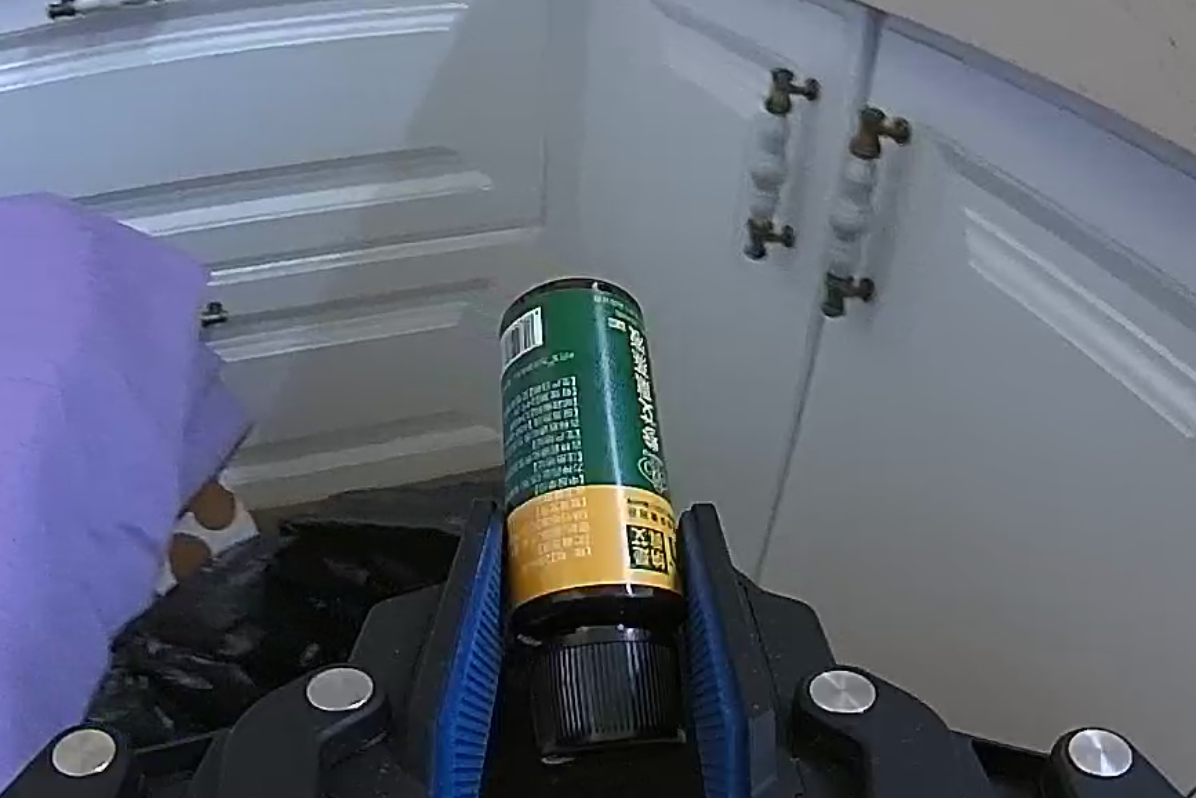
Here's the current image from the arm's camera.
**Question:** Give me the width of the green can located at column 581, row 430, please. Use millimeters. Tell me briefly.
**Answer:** I'd say 22 millimetres.

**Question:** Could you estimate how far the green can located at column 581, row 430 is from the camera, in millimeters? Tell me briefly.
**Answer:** It's 118 millimetres away.

